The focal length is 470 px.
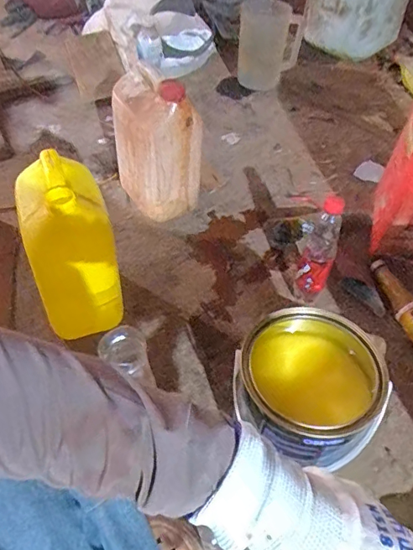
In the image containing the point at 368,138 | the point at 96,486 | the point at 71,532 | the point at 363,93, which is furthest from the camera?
the point at 363,93

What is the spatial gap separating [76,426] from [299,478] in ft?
0.380

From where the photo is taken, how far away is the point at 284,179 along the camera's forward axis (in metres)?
1.103

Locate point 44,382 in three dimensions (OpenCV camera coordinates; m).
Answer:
(-0.076, 0.050, 0.219)

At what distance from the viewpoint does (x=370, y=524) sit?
240 mm

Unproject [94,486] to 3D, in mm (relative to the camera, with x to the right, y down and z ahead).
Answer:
(-53, 100, 222)

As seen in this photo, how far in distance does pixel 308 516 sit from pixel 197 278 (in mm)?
699

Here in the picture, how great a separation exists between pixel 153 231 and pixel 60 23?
1.076 metres

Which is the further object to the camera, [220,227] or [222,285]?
[220,227]

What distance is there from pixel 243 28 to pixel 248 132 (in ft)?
1.036

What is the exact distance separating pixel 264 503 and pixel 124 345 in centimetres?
44.5

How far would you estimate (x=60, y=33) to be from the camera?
164.5cm

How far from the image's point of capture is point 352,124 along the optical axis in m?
1.269

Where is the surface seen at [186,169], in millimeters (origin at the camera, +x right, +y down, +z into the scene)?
(-39, -208, 926)

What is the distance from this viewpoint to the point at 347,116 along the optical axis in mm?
1297

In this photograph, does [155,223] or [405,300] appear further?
[155,223]

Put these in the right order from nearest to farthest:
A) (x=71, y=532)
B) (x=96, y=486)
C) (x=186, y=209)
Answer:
(x=96, y=486), (x=71, y=532), (x=186, y=209)

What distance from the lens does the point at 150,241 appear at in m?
0.980

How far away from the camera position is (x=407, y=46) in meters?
1.534

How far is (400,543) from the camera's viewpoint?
0.238 meters

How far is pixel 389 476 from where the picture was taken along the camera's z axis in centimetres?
68.6

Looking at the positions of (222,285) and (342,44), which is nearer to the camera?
(222,285)

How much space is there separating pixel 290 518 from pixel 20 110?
4.100 ft
